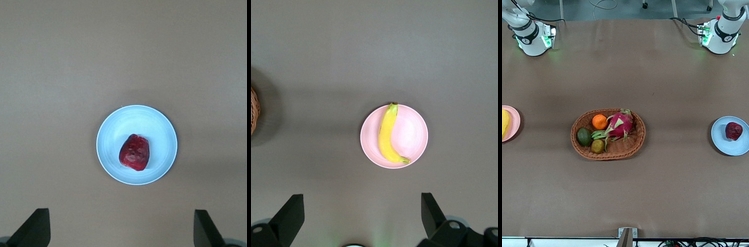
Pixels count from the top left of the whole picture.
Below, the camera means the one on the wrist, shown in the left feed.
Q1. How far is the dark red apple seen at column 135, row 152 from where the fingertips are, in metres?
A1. 0.380

